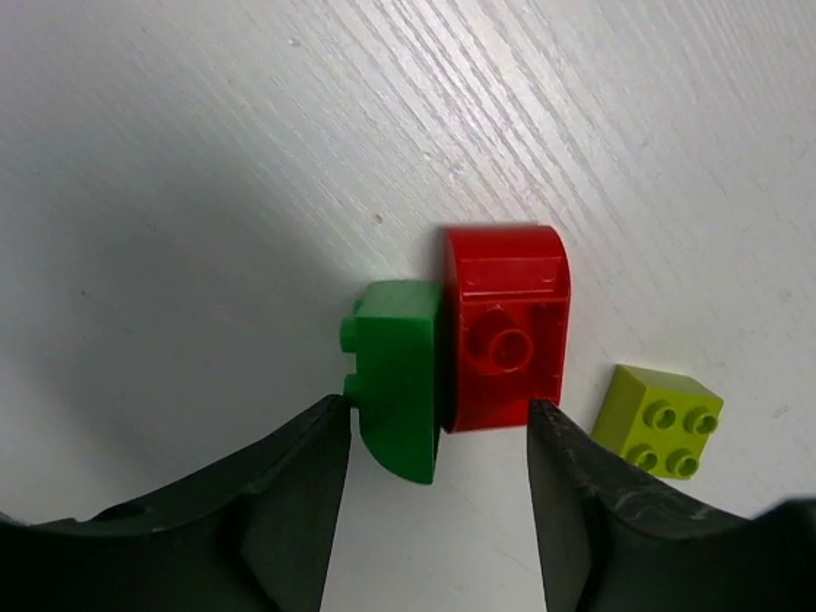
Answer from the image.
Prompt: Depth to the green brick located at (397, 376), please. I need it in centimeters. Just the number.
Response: 14.1

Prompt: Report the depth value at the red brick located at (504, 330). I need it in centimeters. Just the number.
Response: 15.6

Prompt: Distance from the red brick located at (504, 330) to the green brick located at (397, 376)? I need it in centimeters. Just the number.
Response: 3.3

